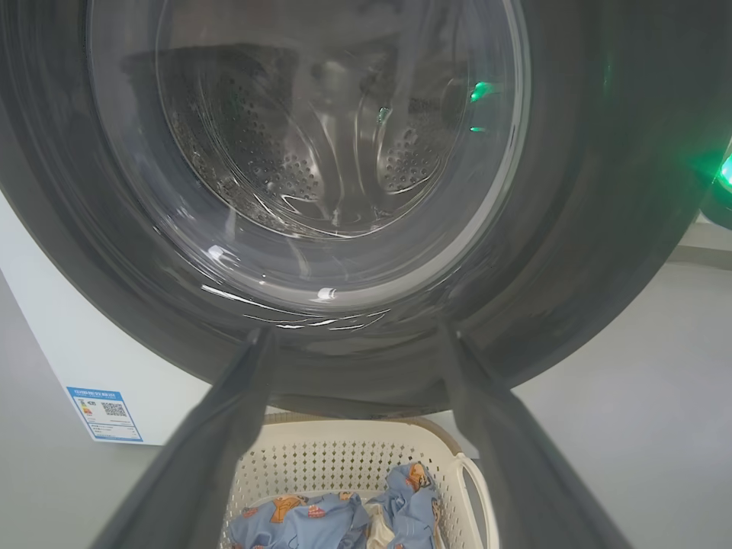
farther one between the surface at x=706, y=502 and the washing machine at x=33, y=305: surface at x=706, y=502
closest to lens, the surface at x=676, y=516 or the surface at x=698, y=341: surface at x=676, y=516
the surface at x=700, y=293 z distance from camera (inches): 42.6
